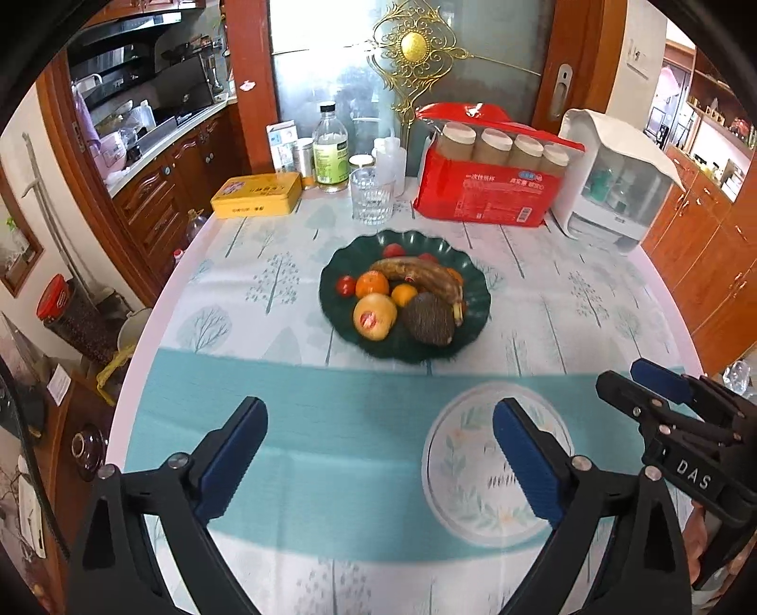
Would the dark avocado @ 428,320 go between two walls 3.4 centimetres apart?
Nope.
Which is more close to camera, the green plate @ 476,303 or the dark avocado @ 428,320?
dark avocado
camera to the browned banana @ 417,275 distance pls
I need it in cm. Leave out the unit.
37.4
